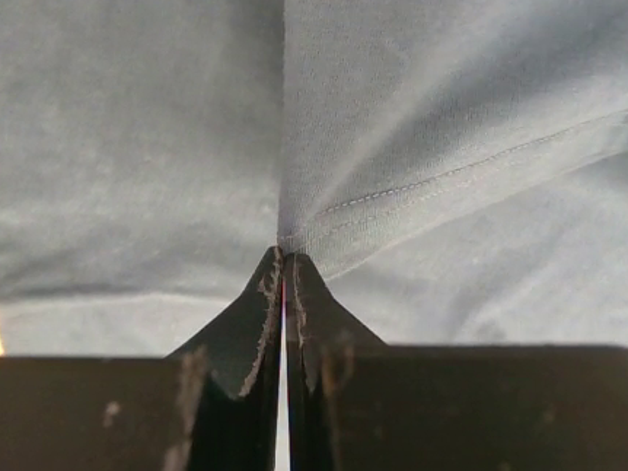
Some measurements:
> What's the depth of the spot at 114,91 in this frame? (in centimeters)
The camera is 15.3 cm from the spot at 114,91.
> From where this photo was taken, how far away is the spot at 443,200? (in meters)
That's 0.194 m.
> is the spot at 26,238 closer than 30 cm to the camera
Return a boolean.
true
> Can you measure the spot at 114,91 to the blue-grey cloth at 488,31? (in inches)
Estimated: 4.2 in.
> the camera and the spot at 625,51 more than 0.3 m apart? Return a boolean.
false
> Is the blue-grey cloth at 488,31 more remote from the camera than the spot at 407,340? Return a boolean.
false
